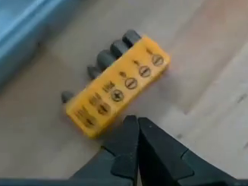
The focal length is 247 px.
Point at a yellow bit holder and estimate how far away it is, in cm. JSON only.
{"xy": [108, 121], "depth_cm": 10.3}
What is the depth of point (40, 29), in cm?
10.7
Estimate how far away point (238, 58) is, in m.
0.122
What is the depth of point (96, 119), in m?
0.102
